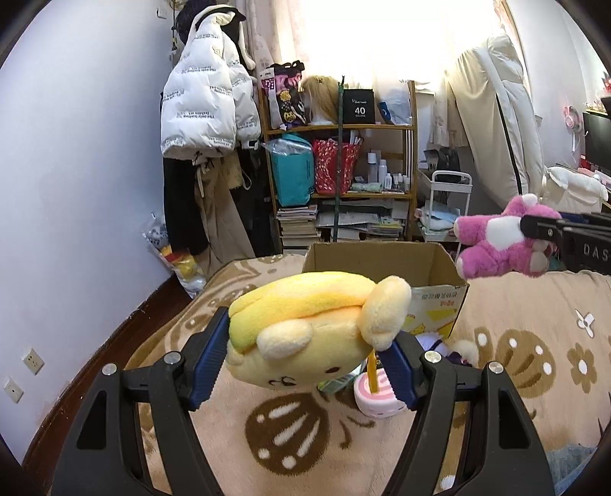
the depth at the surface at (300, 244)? 1218 millimeters
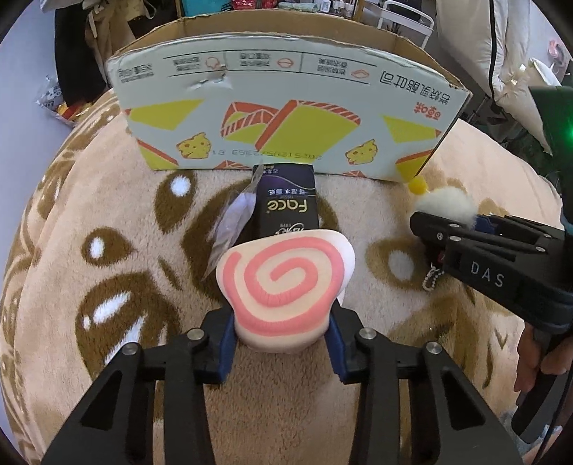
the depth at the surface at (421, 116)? 122 millimeters
